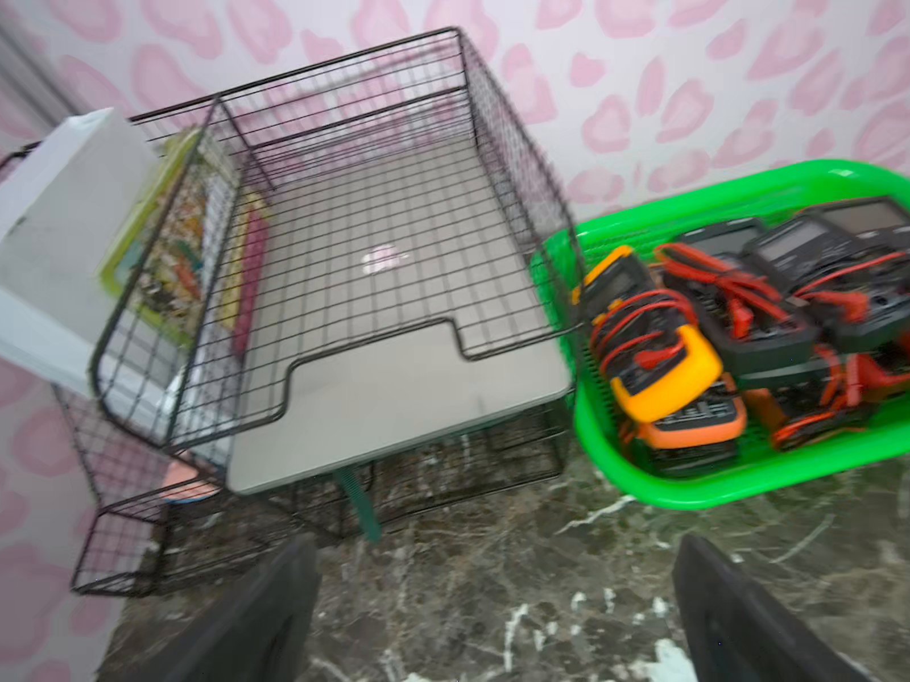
**Question:** If the gripper were to line up with the yellow multimeter located at x=662, y=372, would it shift left or right?
**Answer:** Right, no doubt.

**Question:** Ignoring left-right and up-down, how far ahead of the fingers along the tool axis is the yellow multimeter located at x=662, y=372?
**Answer:** 6.0 inches ahead.

